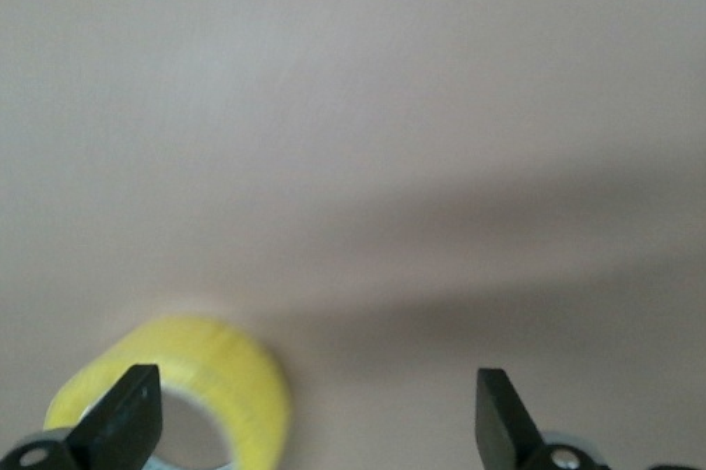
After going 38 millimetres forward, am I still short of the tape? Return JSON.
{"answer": true}
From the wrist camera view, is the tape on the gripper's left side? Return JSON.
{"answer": true}
